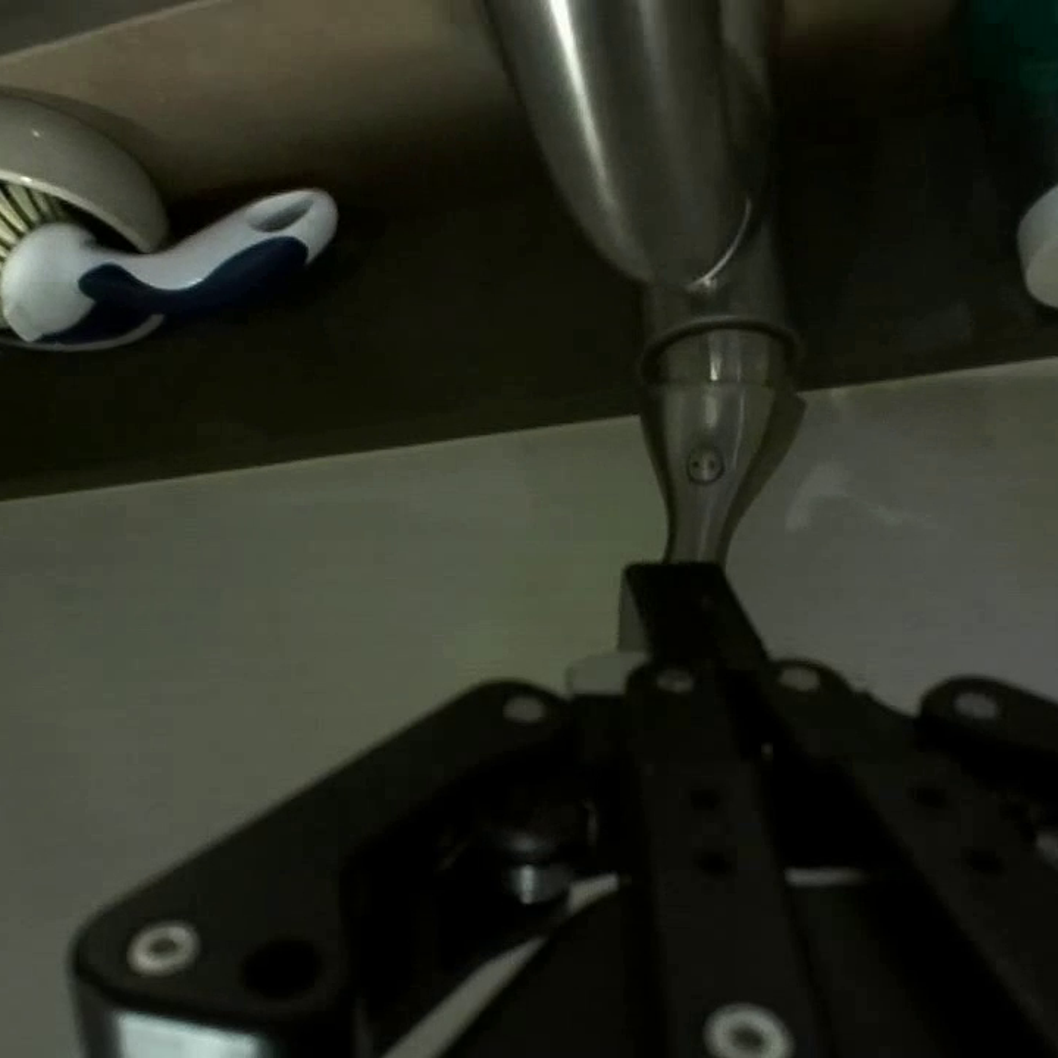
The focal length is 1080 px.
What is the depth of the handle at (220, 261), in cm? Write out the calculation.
Real size ≈ 10.1 cm
Opposite edges: (100, 300), (335, 224)
Size in the image = √((335 − 100)² + (300 − 224)²) = 247 px
Depth = focal length × real size ÷ size in the image = 1080 × 10.1 ÷ 247 = 44.2 cm
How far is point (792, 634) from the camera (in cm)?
39.8
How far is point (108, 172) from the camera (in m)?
0.427
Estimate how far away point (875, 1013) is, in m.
0.081
